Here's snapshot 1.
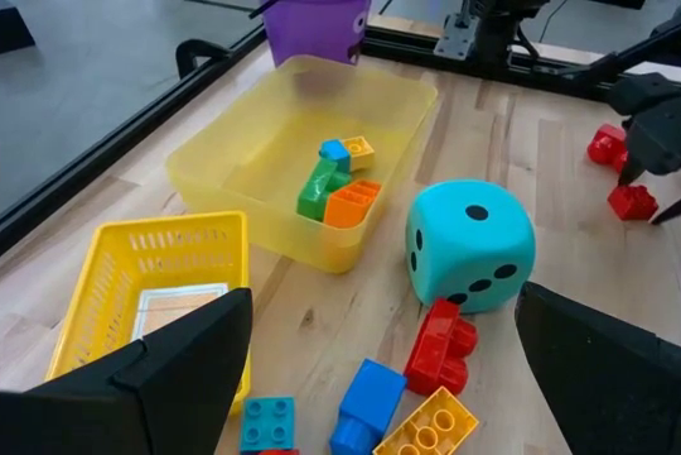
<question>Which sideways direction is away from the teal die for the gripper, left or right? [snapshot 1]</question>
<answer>left</answer>
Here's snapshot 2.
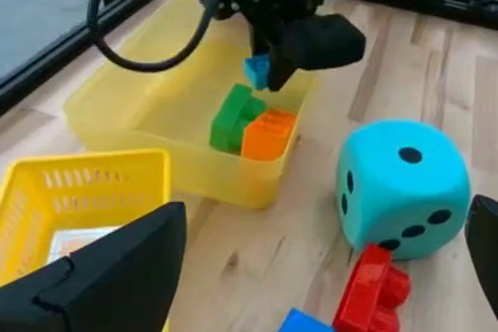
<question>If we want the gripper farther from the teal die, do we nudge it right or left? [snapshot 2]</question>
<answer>left</answer>
